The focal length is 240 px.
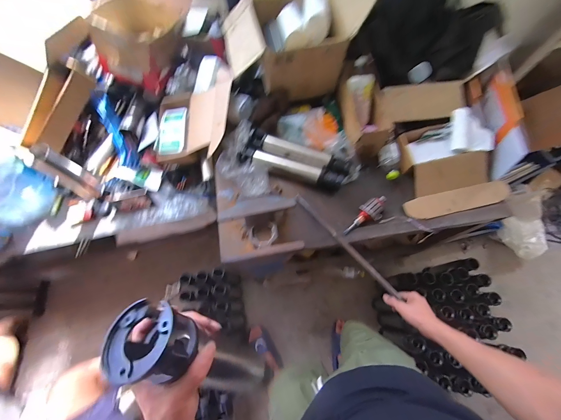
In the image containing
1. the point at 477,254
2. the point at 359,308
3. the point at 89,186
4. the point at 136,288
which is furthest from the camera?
the point at 136,288

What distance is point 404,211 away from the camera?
31.91 inches

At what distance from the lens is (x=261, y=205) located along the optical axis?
64.1 cm

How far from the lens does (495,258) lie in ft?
4.892

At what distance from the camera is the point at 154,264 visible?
1.808 metres

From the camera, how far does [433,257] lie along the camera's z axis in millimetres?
1576

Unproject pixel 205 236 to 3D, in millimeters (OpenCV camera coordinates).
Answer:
(-450, 160, 1451)

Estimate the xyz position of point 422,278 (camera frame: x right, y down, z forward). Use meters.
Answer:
(0.637, 0.308, 1.075)

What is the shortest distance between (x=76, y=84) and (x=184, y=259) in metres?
0.979

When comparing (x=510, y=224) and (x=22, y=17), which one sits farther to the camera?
(x=510, y=224)

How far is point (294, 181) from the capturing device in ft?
2.783

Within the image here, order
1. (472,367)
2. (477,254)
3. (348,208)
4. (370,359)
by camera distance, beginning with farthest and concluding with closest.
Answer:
(477,254) → (348,208) → (370,359) → (472,367)

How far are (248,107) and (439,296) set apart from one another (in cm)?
114.1

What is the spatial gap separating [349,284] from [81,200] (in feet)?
4.466

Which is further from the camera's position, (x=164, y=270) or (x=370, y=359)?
(x=164, y=270)

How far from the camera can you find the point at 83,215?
3.208 ft

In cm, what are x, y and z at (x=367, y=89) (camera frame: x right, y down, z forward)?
(29.1, -40.3, 80.1)

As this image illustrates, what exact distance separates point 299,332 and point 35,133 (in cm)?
146.4

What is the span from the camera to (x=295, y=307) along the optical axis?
1379 mm

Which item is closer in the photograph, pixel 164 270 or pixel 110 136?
pixel 110 136

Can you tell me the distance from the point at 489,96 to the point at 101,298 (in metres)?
2.364

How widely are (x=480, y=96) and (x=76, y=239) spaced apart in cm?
159.9

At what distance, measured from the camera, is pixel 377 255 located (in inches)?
52.05
